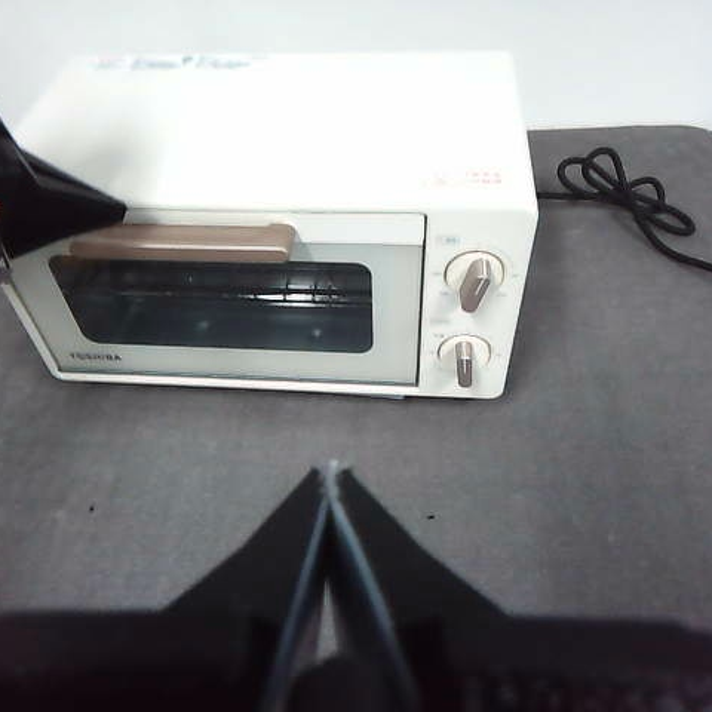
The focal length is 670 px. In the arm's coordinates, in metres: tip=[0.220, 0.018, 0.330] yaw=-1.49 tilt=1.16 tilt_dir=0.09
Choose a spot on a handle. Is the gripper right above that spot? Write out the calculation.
Handle: pixel (183, 239)
Going straight down, the gripper lands: below the image
Error right in the image ≈ -0.093 m
Error up in the image ≈ 0.258 m
Image right, in the arm's axes = (cos(yaw), sin(yaw)) = (cos(-1.49), sin(-1.49)) = (0.081, -0.997)
Image up, in the arm's axes = (-sin(yaw), cos(yaw)) = (0.997, 0.081)
Move = error right × image right + error up × image up = -0.093 × (0.081, -0.997) + 0.258 × (0.997, 0.081) = (0.250, 0.114) m
Goal = tip + move = (0.220, 0.018) + (0.250, 0.114) = (0.470, 0.132) m
Length of the move = √(0.250² + 0.114²) = 0.275 m
Lined up (within 0.02 m)? 0.275 ≥ 0.02, so no
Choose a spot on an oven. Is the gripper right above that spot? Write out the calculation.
Oven: pixel (294, 141)
Going straight down, the gripper lands: below the image
Error right in the image ≈ -0.029 m
Error up in the image ≈ 0.340 m
Image right, in the arm's axes = (cos(yaw), sin(yaw)) = (cos(-1.49), sin(-1.49)) = (0.081, -0.997)
Image up, in the arm's axes = (-sin(yaw), cos(yaw)) = (0.997, 0.081)
Move = error right × image right + error up × image up = -0.029 × (0.081, -0.997) + 0.340 × (0.997, 0.081) = (0.337, 0.056) m
Goal = tip + move = (0.220, 0.018) + (0.337, 0.056) = (0.557, 0.074) m
Length of the move = √(0.337² + 0.056²) = 0.342 m
Lined up (within 0.02 m)? 0.342 ≥ 0.02, so no
